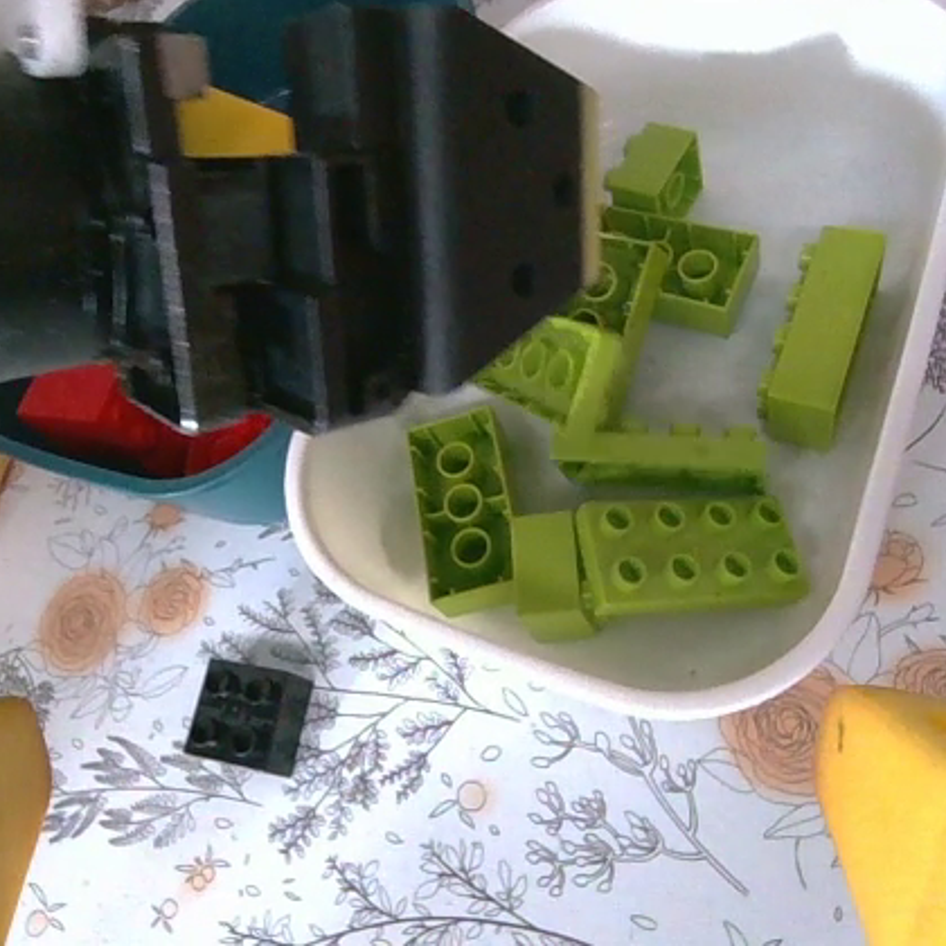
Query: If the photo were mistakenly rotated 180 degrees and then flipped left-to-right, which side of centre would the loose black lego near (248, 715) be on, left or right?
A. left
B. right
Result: A
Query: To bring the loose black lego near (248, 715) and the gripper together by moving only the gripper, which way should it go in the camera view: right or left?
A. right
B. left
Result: B
